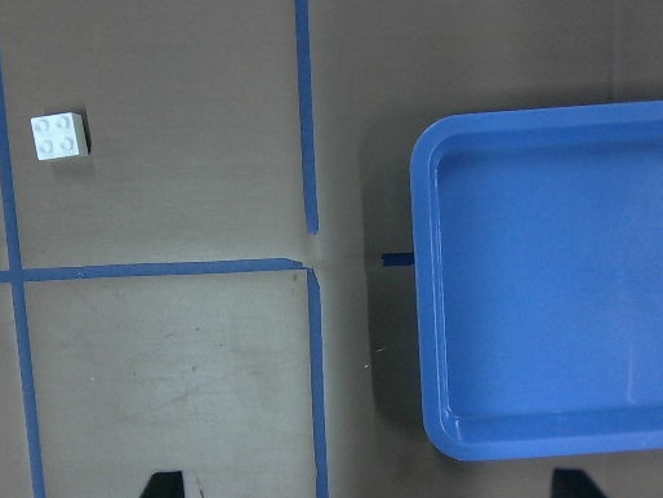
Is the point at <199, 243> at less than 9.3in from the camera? nope
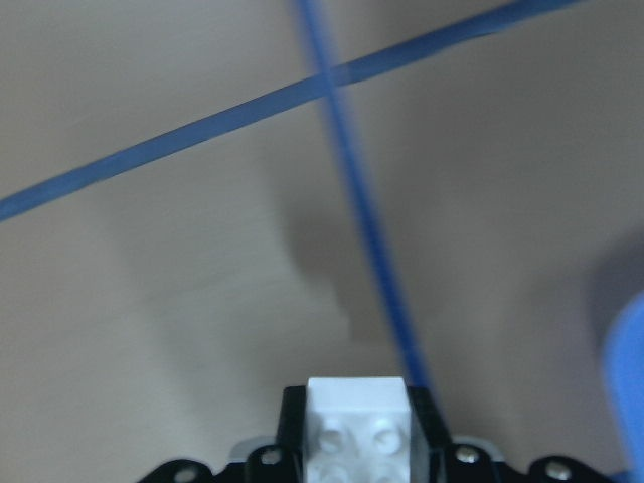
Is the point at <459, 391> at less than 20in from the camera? yep
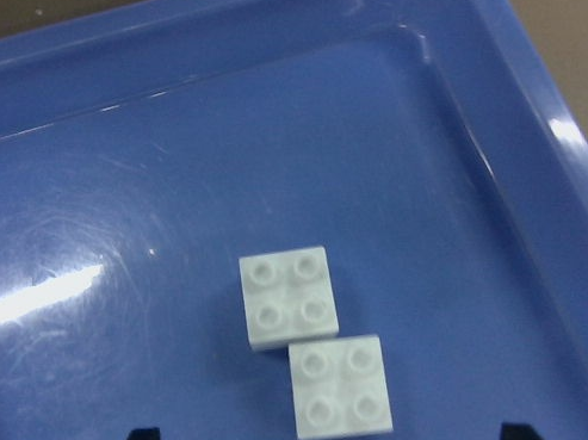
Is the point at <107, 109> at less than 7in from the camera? nope
